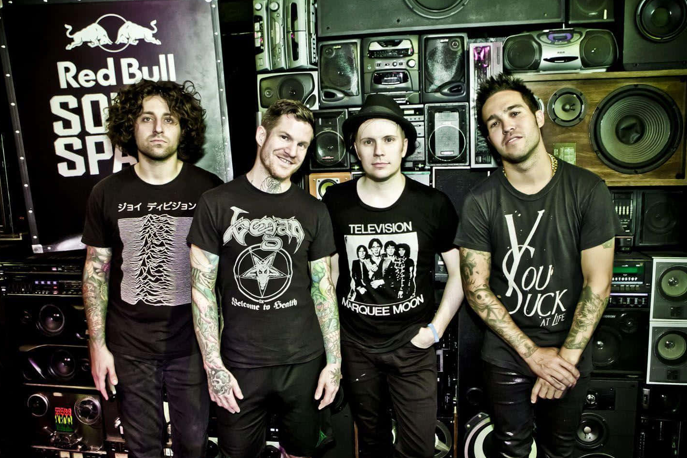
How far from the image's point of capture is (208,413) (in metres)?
1.97

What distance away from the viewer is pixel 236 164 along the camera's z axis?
2905 mm

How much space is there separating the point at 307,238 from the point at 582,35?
6.60 ft

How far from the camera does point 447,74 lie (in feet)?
8.05

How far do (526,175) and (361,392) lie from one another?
49.8 inches

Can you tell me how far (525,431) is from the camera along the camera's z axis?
1.89 m

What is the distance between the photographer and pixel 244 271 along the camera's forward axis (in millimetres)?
1689

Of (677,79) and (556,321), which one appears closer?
(556,321)

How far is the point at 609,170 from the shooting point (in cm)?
233

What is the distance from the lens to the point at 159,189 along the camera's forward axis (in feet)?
6.23

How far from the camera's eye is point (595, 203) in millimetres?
1771

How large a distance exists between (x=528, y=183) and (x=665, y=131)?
108 centimetres

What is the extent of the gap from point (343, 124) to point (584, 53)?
148 centimetres

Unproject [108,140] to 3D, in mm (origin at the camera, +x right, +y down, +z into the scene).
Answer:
(-1440, -544, 2480)

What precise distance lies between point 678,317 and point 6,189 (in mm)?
4024

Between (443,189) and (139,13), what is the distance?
2.07 meters

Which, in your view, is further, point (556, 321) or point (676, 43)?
point (676, 43)

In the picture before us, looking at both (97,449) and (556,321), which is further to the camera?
(97,449)

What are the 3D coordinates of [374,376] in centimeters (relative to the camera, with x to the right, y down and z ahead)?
(14, 70, 193)

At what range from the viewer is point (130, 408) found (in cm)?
189

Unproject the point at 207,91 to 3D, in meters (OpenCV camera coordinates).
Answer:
(-0.83, -0.84, 2.48)
